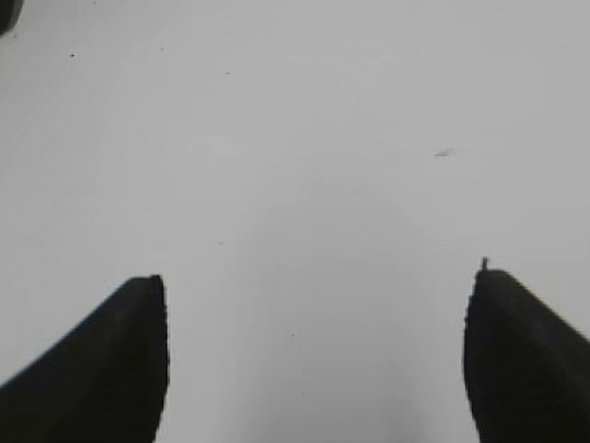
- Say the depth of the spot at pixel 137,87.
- Close to 399 mm.
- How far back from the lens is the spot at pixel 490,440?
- It's 111 mm away.
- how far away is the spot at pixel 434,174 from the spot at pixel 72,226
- About 194 mm, straight-line.
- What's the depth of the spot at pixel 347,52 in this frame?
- Roughly 416 mm from the viewpoint.
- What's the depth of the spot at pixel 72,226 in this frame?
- Looks like 351 mm.
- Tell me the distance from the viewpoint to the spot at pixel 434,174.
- 370 mm, roughly.
